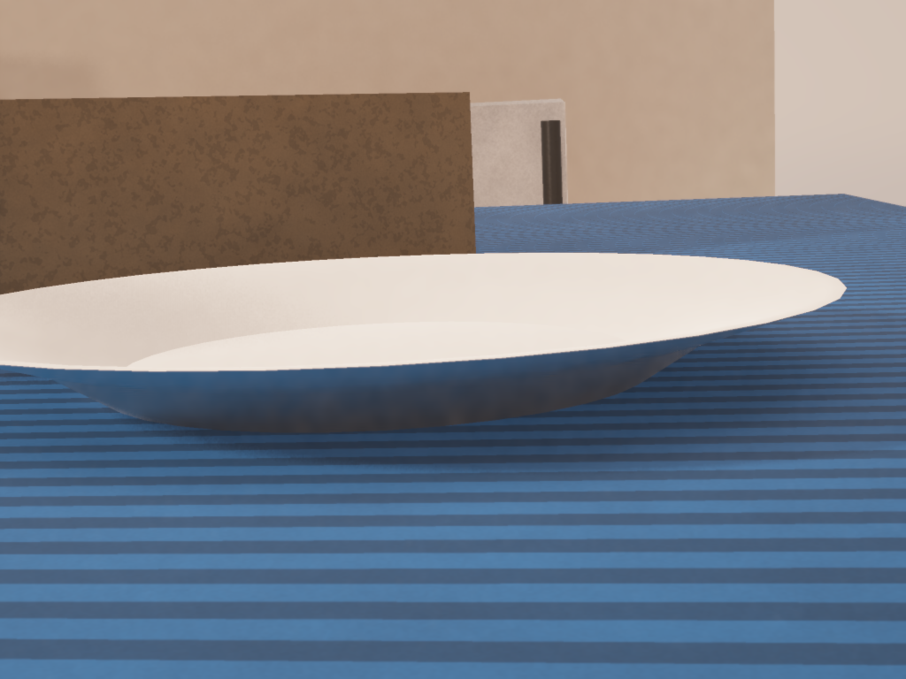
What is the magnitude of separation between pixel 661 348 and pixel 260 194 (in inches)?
12.87

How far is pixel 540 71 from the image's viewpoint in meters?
4.968

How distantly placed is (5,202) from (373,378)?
12.20 inches

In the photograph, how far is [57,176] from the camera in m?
0.477

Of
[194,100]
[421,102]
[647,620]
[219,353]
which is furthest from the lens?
[421,102]

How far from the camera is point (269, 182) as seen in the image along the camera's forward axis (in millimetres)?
520

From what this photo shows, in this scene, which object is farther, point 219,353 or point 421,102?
point 421,102

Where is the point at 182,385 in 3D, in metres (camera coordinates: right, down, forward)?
(-0.044, 0.007, 0.211)

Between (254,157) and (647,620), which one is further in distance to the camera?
(254,157)

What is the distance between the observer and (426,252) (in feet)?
1.841

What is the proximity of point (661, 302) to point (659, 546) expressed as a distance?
166 mm

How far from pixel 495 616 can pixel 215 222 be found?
39.2cm

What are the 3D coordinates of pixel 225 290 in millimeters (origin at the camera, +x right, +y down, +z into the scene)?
(-64, -14, 363)

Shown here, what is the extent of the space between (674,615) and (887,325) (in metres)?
0.221

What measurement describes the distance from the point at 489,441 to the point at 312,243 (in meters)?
0.322

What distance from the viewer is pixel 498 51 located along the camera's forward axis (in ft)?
15.895

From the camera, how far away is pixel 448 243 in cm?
56.6

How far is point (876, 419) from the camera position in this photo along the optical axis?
227 mm

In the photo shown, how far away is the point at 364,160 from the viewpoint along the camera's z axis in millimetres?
541

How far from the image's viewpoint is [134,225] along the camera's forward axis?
49.4 cm

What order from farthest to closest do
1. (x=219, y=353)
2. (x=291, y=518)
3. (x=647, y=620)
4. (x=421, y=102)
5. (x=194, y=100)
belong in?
(x=421, y=102) → (x=194, y=100) → (x=219, y=353) → (x=291, y=518) → (x=647, y=620)

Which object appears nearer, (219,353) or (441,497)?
(441,497)

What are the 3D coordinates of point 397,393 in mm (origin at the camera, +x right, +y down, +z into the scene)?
(-9, 9, 220)
